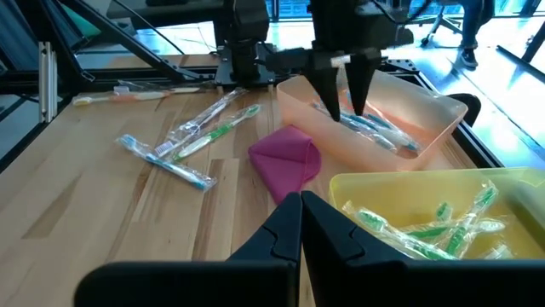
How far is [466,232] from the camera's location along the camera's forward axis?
0.29 metres

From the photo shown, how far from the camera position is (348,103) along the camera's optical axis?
521 millimetres

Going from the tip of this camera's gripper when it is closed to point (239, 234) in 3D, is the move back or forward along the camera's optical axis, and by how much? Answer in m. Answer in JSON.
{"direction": "forward", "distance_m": 0.223}

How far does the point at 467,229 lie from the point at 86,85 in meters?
0.70

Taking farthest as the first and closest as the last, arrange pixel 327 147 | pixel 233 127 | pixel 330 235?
pixel 233 127
pixel 327 147
pixel 330 235

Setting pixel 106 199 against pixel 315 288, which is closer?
pixel 315 288

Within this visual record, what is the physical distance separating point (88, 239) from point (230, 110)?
30.8 centimetres

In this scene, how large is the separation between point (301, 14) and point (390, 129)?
3542mm

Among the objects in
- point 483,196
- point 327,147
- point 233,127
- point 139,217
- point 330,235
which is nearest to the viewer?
point 330,235

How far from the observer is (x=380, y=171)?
38.3cm

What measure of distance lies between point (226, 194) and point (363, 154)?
20.0 centimetres

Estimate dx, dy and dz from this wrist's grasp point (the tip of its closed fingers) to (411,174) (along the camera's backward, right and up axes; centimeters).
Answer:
(-20.8, 14.5, -0.6)

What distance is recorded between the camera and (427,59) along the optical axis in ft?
9.62

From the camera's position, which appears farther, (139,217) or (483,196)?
(139,217)

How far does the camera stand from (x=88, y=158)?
43.4cm

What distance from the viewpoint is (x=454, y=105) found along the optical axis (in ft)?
1.44

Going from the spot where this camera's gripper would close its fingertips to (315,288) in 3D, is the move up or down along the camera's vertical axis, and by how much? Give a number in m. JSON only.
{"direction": "down", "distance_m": 0.022}

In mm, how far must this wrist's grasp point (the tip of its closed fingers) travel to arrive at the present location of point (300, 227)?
36

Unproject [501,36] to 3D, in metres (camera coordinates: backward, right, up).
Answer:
(-3.280, 2.690, 1.409)

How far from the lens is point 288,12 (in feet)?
11.49

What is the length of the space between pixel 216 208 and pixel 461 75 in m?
3.07

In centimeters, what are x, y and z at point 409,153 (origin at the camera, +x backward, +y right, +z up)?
(-42.6, 20.4, -0.1)

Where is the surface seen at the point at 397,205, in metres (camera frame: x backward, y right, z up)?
(-0.333, 0.145, -0.064)

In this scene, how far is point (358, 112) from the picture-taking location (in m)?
0.37

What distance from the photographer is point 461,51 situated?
9.828 ft

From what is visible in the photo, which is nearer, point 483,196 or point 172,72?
point 483,196

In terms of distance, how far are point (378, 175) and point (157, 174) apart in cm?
30.8
